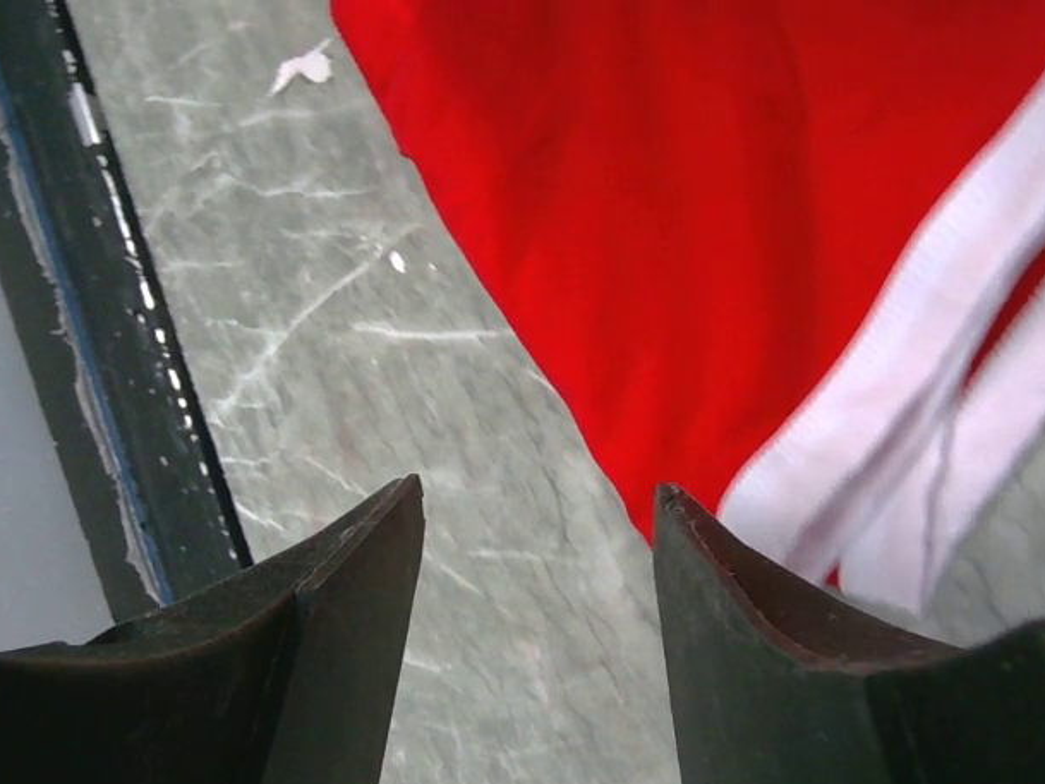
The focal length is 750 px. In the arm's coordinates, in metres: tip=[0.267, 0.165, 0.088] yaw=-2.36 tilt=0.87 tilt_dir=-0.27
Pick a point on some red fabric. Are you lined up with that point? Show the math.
Red fabric: at (690, 155)
Spot straight below the gripper: (664, 446)
Error right in the image ~ 0.005 m
Error up in the image ~ 0.078 m
Image right, in the arm's axes = (cos(yaw), sin(yaw)) = (cos(-2.36), sin(-2.36)) = (-0.710, -0.704)
Image up, in the arm's axes = (-sin(yaw), cos(yaw)) = (0.704, -0.710)
Move = error right * image right + error up * image up = 0.005 * (-0.710, -0.704) + 0.078 * (0.704, -0.710) = (0.051, -0.059) m
Target = tip + move = (0.267, 0.165) + (0.051, -0.059) = (0.318, 0.106) m
Length of the move = sqrt(0.051**2 + (-0.059)**2) = 0.078 m
Lined up (within 0.02 m)? 0.078 >= 0.02, so no
